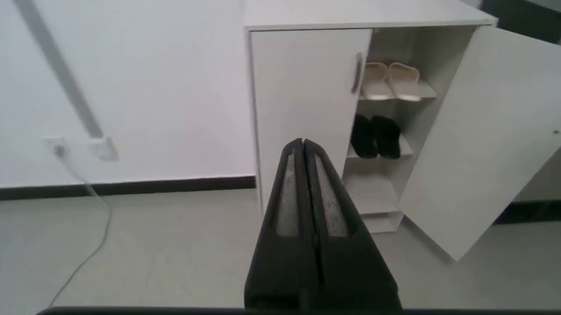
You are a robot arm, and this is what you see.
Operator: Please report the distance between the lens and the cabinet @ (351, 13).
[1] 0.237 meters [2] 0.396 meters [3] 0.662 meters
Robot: [3] 0.662 meters
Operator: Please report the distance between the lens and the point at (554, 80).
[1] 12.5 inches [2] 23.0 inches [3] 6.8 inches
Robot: [2] 23.0 inches
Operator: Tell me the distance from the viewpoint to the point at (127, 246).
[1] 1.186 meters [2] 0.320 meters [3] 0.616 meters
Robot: [1] 1.186 meters
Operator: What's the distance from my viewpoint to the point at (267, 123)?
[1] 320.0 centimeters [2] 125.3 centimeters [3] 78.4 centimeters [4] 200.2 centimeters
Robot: [3] 78.4 centimeters
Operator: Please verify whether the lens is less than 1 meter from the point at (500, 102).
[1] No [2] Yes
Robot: [2] Yes
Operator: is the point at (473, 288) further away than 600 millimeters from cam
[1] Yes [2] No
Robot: [1] Yes
